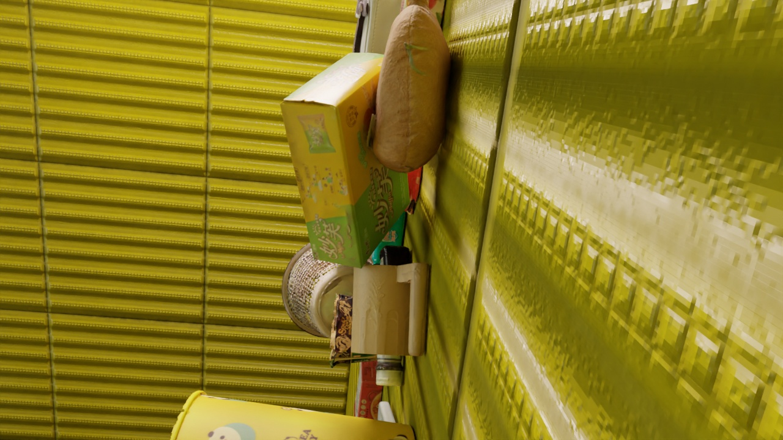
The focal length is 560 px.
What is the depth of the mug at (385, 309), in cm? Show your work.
Edges: (388, 264), (388, 355)
Actual size ≈ 10.8 cm
Apparent size = 355 - 264 = 91 px
Distance = focal length * actual size / apparent size = 560 * 10.8 / 91 = 66.5 cm
